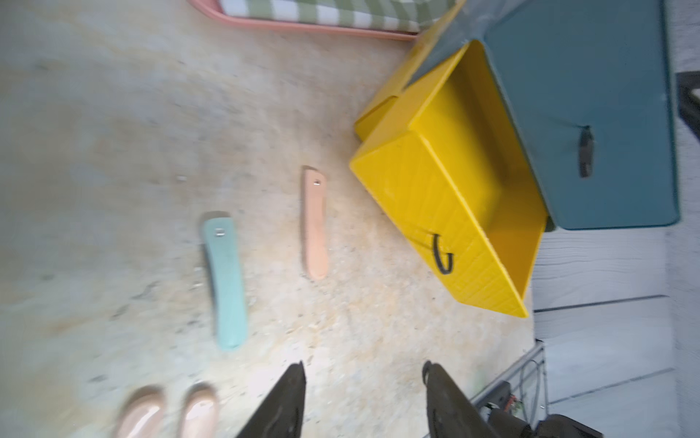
The depth of the spot at (261, 212) is 21.5 cm.
The spot at (602, 48) has a depth from the camera of 13.7 cm.
By my estimate, the spot at (527, 249) is 24.4 cm from the camera.
The distance from the camera to the spot at (127, 270) is 16.1 cm.
